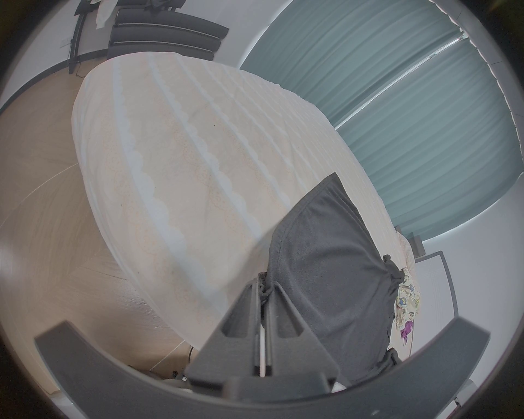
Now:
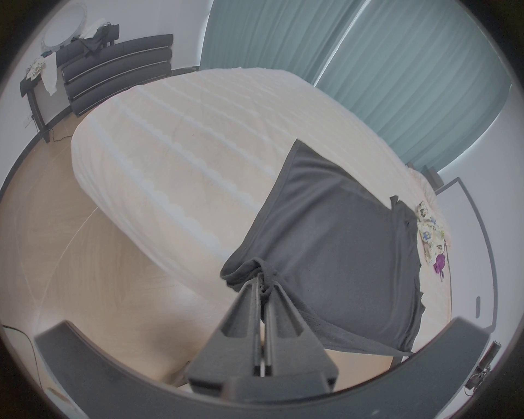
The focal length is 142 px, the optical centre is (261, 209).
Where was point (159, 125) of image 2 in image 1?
[181, 99]
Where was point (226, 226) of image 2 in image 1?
[219, 256]
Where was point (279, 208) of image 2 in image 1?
[287, 249]
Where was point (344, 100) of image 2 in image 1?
[357, 151]
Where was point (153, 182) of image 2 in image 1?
[144, 159]
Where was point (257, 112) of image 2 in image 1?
[285, 132]
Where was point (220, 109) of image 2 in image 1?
[251, 113]
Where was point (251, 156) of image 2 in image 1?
[270, 176]
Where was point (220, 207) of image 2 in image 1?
[220, 227]
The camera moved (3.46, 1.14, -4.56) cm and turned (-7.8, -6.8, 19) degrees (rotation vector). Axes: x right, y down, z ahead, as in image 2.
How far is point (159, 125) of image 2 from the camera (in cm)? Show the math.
Match in image 1: (181, 99)
Lens distortion: too large to triangulate
Depth ≈ 21.2 cm
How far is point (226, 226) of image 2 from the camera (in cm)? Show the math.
Match in image 1: (219, 256)
Lens distortion: small
With the camera's turn undone = (219, 256) rotated by (7.8, 6.8, -19) degrees = (251, 243)
Disparity in x = 251 - 226 = 25 px
Pixels from centre = 251 - 261 = -10 px
Depth = (focal length · move right - pixels from centre · move ahead) / disparity = (142 · 3.46 - (-10) · (-4.56)) / 25 = (491.32 - 45.6) / 25 = 445.72 / 25 = 17.8 cm
